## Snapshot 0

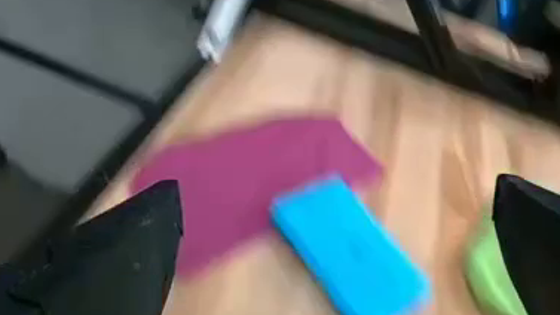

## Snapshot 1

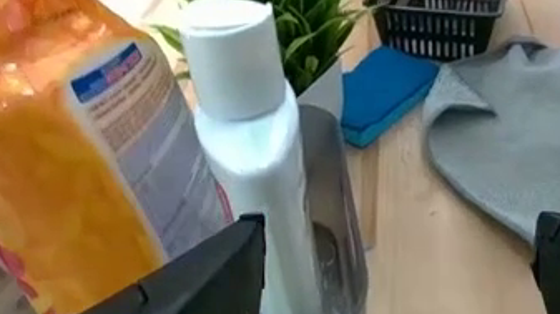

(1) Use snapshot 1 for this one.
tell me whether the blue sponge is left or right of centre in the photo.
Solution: right
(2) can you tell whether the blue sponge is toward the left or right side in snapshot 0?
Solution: right
